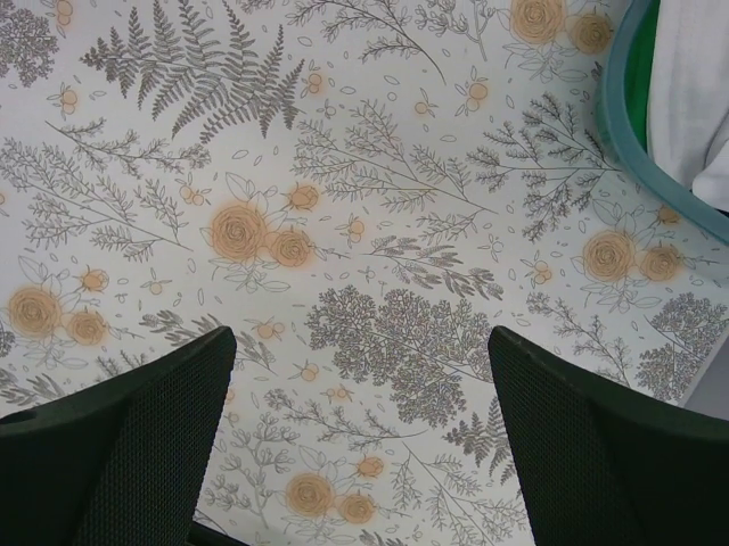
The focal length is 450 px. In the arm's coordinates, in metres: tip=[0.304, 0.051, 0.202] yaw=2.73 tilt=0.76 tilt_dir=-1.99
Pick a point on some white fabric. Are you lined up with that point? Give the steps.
White fabric: at (689, 79)
Where the gripper would land if it went straight down: (363, 274)
Gap right in the picture ≈ 0.183 m
Gap up in the picture ≈ 0.119 m
Picture right, in the arm's axes = (cos(yaw), sin(yaw)) = (cos(2.73), sin(2.73)) = (-0.916, 0.400)
Picture up, in the arm's axes = (-sin(yaw), cos(yaw)) = (-0.400, -0.916)
Move = gap right × picture right + gap up × picture up = 0.183 × (-0.916, 0.400) + 0.119 × (-0.400, -0.916) = (-0.215, -0.036) m
Goal = tip + move = (0.304, 0.051) + (-0.215, -0.036) = (0.089, 0.015) m
Length of the move = √((-0.215)² + (-0.036)²) = 0.218 m
Lined up (within 0.02 m)? 0.218 ≥ 0.02, so no
